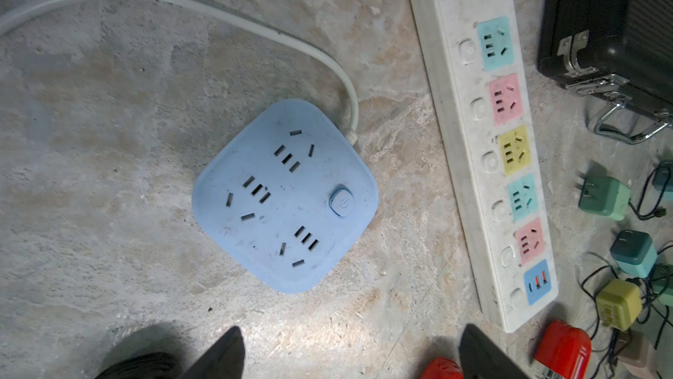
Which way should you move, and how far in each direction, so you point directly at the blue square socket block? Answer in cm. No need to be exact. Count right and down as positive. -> [-4, -1]
